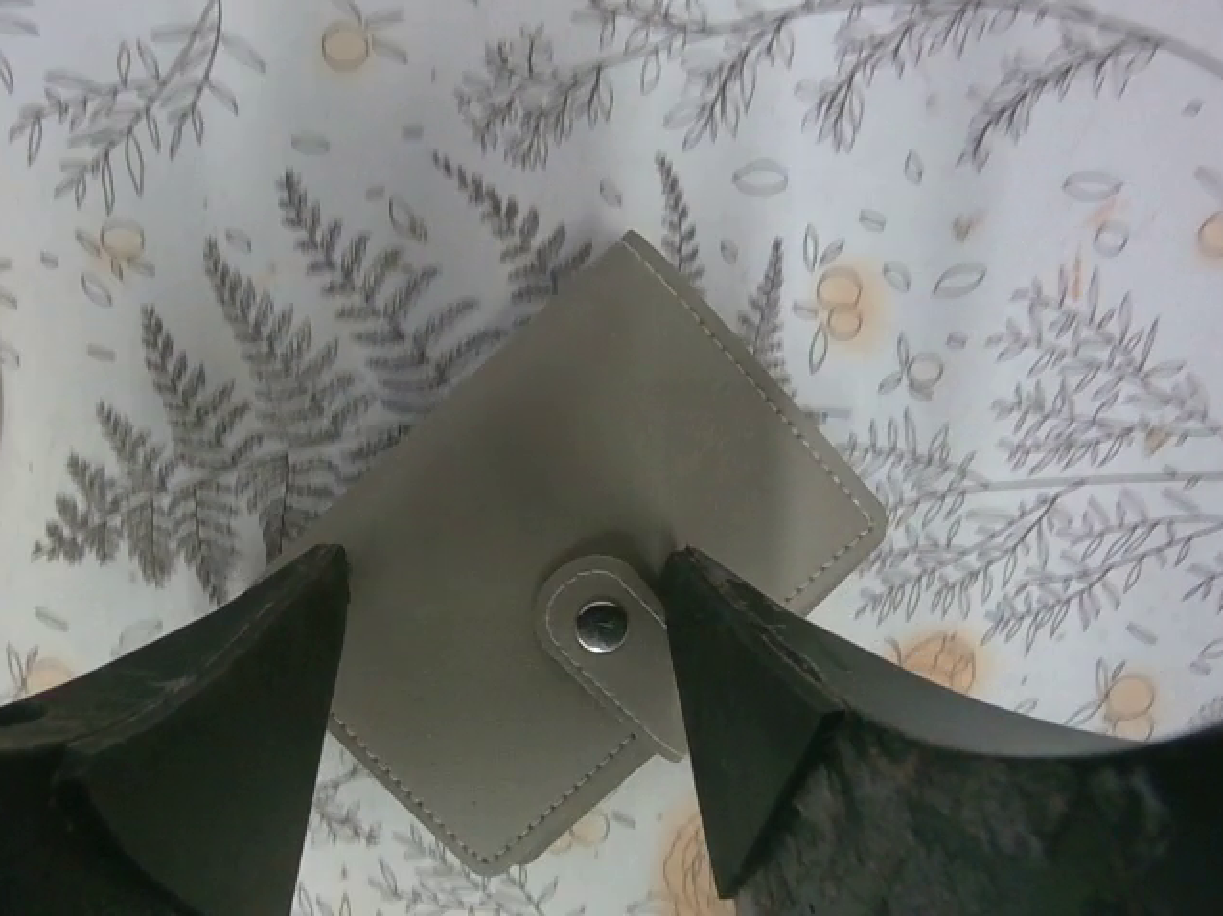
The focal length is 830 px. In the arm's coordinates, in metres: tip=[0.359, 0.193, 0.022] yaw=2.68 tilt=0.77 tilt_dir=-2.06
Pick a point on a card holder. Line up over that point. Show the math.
Card holder: pixel (589, 514)
Spot straight below the gripper: (503, 567)
Gap right in the image ~ 0.015 m
Gap up in the image ~ 0.010 m
Image right, in the arm's axes = (cos(yaw), sin(yaw)) = (cos(2.68), sin(2.68)) = (-0.895, 0.445)
Image up, in the arm's axes = (-sin(yaw), cos(yaw)) = (-0.445, -0.895)
Move = gap right * image right + gap up * image up = 0.015 * (-0.895, 0.445) + 0.010 * (-0.445, -0.895) = (-0.018, -0.002) m
New position = tip + move = (0.359, 0.193) + (-0.018, -0.002) = (0.341, 0.191) m
Distance to move = sqrt((-0.018)**2 + (-0.002)**2) = 0.018 m
Already lined up (within 0.02 m)? 0.018 < 0.02, so yes
